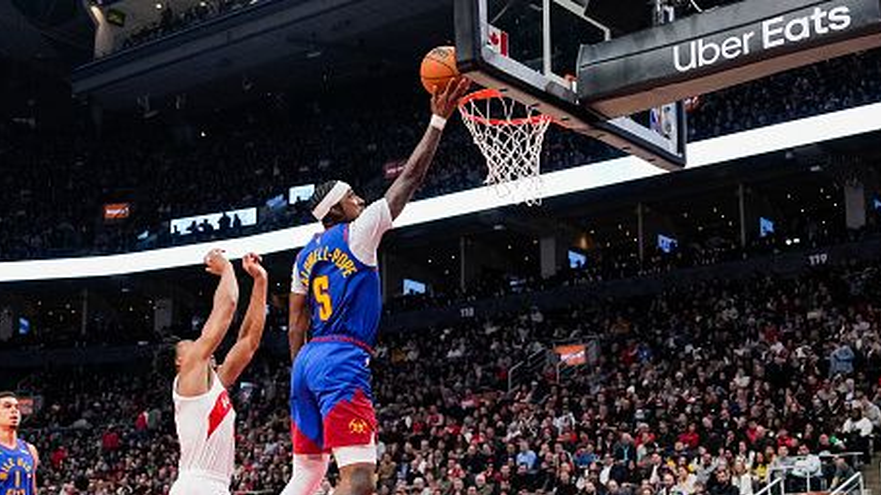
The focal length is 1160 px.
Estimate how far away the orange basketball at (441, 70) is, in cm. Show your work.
Edge pixels: (435, 47), (434, 95)
Real size ≈ 29.0 cm
Size in pixels = √((435 - 434)² + (95 - 47)²) = 48 px
Distance from the camera = focal length · real size / size in pixels = 1160 · 29.0 / 48 = 700.8 cm
